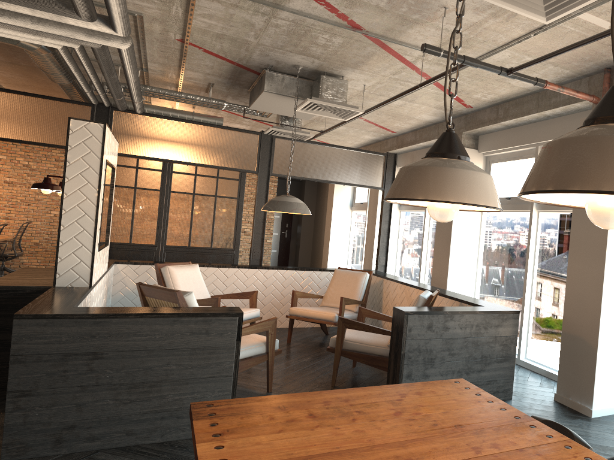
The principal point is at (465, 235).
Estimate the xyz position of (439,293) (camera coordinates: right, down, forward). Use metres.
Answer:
(-0.28, 0.64, 5.45)

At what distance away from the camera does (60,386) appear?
2.89 m

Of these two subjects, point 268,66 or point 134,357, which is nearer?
point 134,357

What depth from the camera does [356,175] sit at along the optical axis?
8.07m

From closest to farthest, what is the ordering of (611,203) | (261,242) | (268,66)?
(611,203), (268,66), (261,242)

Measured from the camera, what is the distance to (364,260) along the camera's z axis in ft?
31.0

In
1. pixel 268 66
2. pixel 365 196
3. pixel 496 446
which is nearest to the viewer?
pixel 496 446

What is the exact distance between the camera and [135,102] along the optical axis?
19.1ft

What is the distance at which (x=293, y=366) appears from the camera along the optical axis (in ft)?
16.6

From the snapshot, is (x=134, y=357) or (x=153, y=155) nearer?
(x=134, y=357)

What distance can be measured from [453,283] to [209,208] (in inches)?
166

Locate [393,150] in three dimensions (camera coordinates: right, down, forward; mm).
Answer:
(-1274, -1498, 8846)

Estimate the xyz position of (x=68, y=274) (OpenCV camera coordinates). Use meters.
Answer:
(-3.03, 0.30, 3.81)

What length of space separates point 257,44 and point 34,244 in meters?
8.38

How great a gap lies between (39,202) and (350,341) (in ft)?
29.5

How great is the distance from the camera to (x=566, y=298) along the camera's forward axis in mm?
4687

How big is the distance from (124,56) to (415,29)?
2.39 meters

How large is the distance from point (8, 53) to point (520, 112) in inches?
230

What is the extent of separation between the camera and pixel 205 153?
6938 mm

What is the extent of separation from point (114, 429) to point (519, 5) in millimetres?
3426

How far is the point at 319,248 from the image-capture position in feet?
43.9

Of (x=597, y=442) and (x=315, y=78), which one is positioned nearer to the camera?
(x=597, y=442)

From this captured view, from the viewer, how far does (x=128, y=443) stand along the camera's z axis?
3.07m
